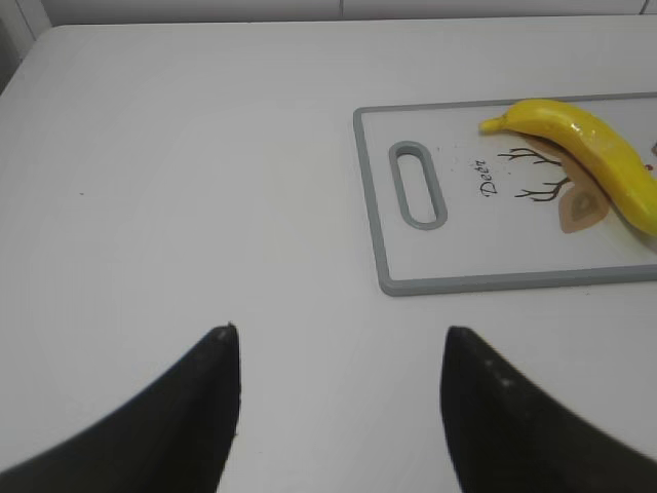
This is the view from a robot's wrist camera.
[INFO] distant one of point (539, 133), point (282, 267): point (539, 133)
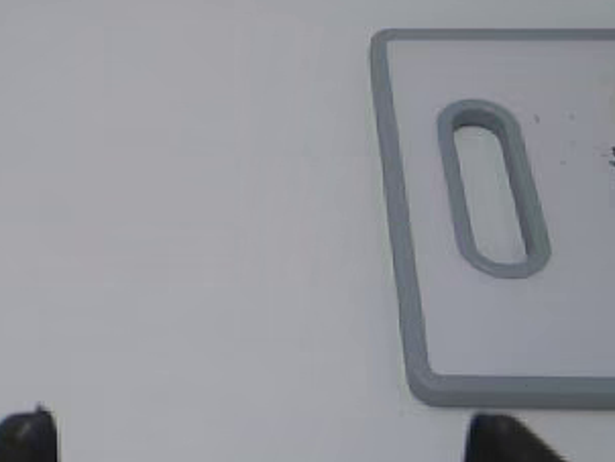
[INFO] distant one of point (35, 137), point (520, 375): point (35, 137)
